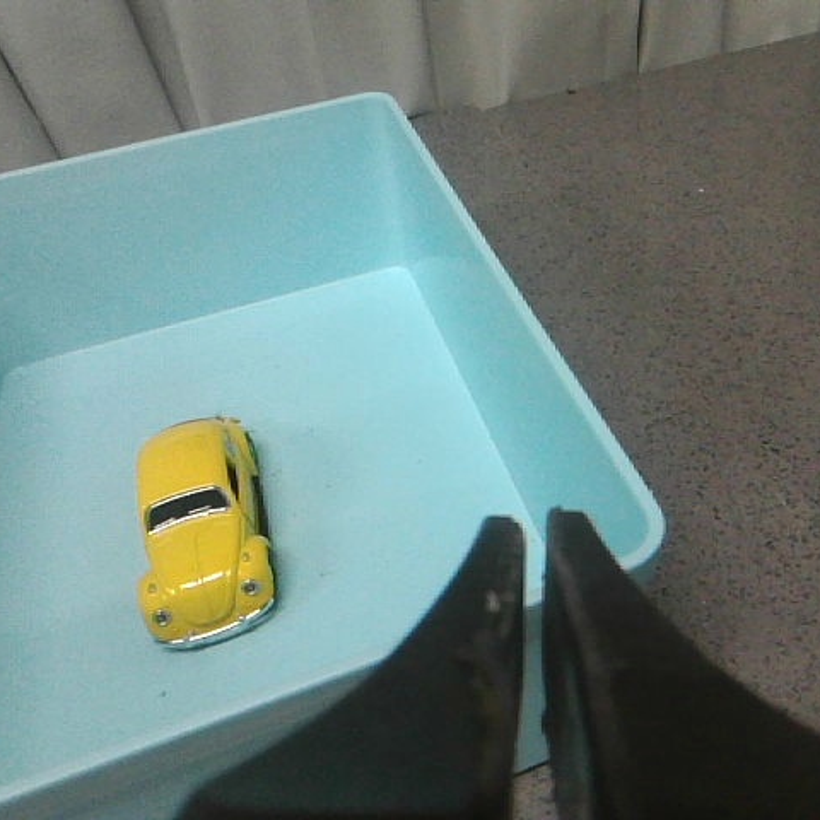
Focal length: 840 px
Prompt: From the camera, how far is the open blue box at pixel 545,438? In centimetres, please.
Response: In this image, the depth of the open blue box at pixel 545,438 is roughly 28.9 cm.

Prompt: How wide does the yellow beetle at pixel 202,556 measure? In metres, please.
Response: The true width of the yellow beetle at pixel 202,556 is 0.047 m.

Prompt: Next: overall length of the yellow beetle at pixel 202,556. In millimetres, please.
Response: Taking its longest dimension, the yellow beetle at pixel 202,556 measures about 89 mm.

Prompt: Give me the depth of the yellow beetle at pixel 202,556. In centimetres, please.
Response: In this image, the depth of the yellow beetle at pixel 202,556 is roughly 30.6 cm.

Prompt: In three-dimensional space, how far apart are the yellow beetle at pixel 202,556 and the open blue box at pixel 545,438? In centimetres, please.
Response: The direct distance between the yellow beetle at pixel 202,556 and the open blue box at pixel 545,438 works out to 13.2 cm.

